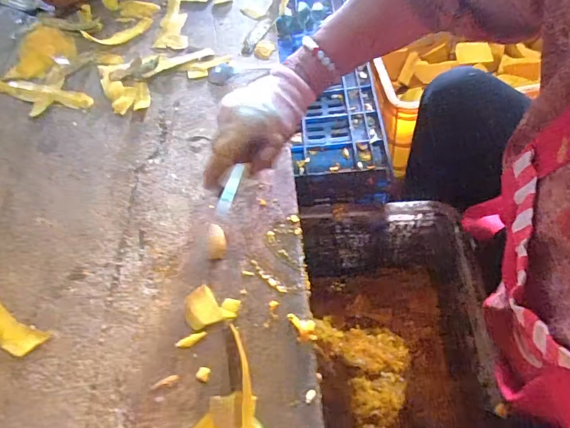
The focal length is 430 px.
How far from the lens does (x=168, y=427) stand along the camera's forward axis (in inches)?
16.08

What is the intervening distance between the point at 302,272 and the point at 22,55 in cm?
57.9

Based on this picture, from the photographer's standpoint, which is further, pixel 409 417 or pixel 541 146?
pixel 409 417

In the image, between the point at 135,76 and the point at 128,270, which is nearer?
the point at 128,270

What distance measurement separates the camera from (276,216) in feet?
1.67

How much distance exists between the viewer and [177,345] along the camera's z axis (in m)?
0.44

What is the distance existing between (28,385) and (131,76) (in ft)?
1.39

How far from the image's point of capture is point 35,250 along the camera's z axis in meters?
0.51

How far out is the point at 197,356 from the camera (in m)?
0.44

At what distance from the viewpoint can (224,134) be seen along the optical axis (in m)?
0.42

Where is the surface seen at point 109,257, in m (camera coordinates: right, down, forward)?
(-0.193, 0.045, 0.499)

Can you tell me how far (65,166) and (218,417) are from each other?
371 mm

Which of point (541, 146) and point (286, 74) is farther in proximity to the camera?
point (286, 74)

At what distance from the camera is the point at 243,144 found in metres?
0.42

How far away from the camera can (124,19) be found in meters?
0.74

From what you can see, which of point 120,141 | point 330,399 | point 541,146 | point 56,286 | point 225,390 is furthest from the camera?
point 330,399

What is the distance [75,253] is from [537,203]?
46.5 cm

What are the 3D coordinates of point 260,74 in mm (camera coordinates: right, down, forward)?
(-36, -218, 645)

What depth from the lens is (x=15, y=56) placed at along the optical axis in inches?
27.53

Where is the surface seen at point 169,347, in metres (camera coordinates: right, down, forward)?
(-0.111, 0.127, 0.445)

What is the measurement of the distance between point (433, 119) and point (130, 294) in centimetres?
48.2

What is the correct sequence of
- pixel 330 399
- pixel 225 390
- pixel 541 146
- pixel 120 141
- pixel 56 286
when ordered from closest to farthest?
pixel 541 146
pixel 225 390
pixel 56 286
pixel 120 141
pixel 330 399

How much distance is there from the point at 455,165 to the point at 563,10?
0.46 meters
